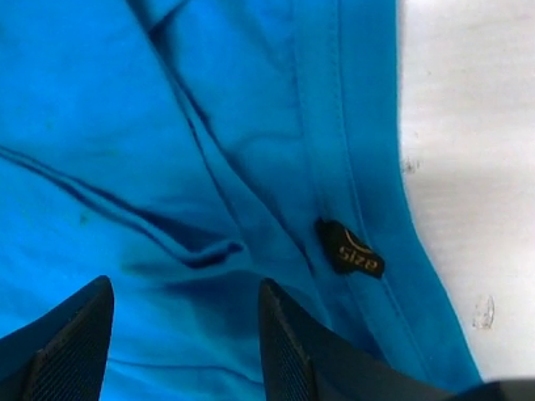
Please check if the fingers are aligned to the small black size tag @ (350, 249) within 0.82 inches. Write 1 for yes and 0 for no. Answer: 0
